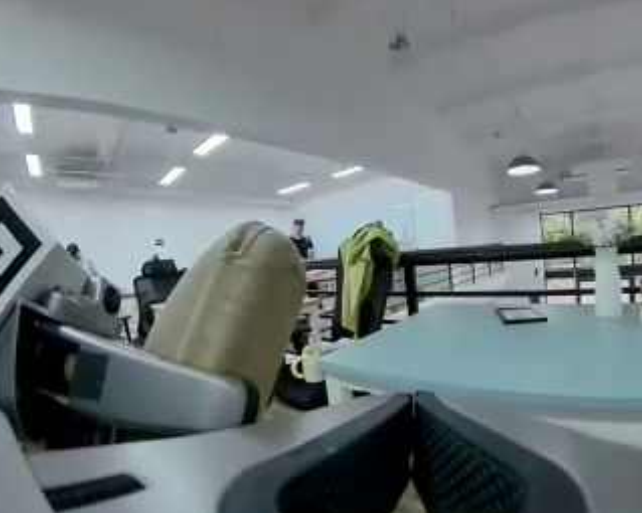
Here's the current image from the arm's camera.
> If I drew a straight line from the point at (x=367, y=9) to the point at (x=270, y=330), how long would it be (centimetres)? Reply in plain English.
The estimated distance from the point at (x=270, y=330) to the point at (x=367, y=9) is 370.1 cm.
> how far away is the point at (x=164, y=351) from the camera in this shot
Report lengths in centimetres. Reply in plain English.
The point at (x=164, y=351) sits 14.5 cm from the camera.
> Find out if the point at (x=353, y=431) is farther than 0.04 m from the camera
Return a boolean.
True
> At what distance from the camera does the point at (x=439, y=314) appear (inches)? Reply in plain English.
Seen from the camera, the point at (x=439, y=314) lies at a depth of 44.9 in.
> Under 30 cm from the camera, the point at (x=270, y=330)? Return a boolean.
True
